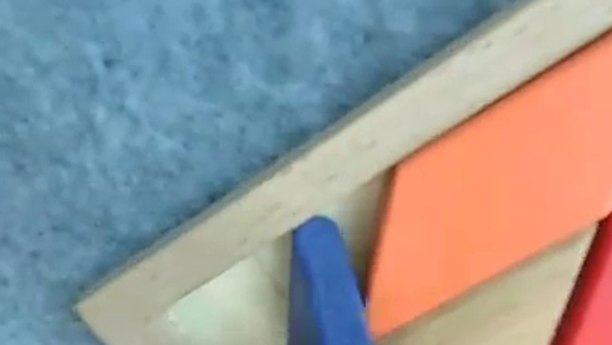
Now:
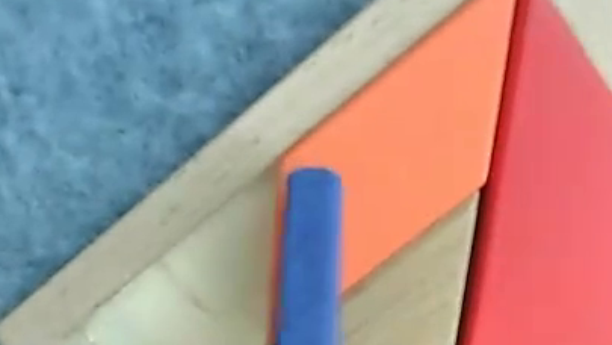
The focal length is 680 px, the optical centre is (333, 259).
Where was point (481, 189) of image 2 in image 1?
[600, 222]
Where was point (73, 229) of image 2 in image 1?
[159, 208]
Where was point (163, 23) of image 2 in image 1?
[276, 3]
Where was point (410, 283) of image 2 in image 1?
[508, 305]
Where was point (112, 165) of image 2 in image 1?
[205, 150]
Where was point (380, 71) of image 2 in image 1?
[513, 86]
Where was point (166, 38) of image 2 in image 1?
[278, 20]
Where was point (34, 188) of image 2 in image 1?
[120, 166]
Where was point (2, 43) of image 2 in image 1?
[96, 9]
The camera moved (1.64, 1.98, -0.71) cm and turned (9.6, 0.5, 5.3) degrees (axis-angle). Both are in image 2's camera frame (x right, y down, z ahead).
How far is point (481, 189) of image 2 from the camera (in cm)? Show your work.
In image 1: (600, 222)
Lens distortion: small
Without the rotation = (600, 222) rotated by (-9.6, -0.5, -5.3) degrees = (594, 312)
Shift in y = 312 - 189 = 123 px
Pixels from centre = 312 - 259 = 53 px
Depth = (focal length * move down - pixels from centre * move ahead) / shift = (680 * 1.98 - 53 * (-0.71)) / 123 = (1346.4 - (-37.63)) / 123 = 1384.03 / 123 = 11.3 cm
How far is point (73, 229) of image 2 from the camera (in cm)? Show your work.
In image 1: (159, 208)
Lens distortion: small
Without the rotation = (159, 208) rotated by (-9.6, -0.5, -5.3) degrees = (153, 339)
Shift in y = 339 - 229 = 110 px
Pixels from centre = 339 - 259 = 80 px
Depth = (focal length * move down - pixels from centre * move ahead) / shift = (680 * 1.98 - 80 * (-0.71)) / 110 = (1346.4 - (-56.8)) / 110 = 1403.2 / 110 = 12.8 cm
